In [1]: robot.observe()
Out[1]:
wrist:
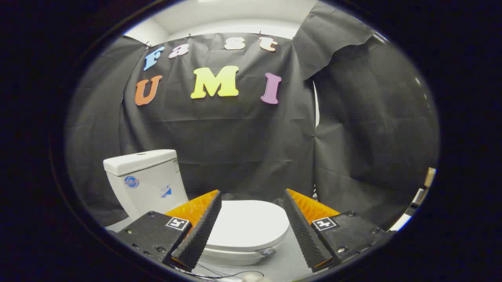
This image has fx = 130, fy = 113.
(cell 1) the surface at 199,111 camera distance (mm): 931
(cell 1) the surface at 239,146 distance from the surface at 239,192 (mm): 500
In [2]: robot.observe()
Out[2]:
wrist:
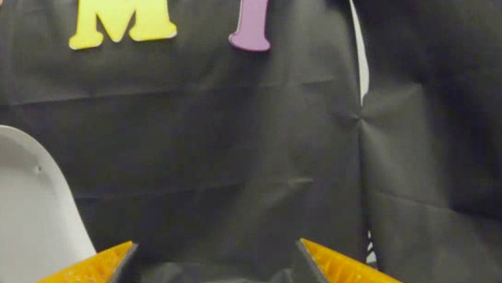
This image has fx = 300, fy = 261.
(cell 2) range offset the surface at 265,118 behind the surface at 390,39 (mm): 294
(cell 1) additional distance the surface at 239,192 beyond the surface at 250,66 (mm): 165
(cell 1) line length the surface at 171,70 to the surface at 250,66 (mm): 749
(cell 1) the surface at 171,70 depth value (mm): 790
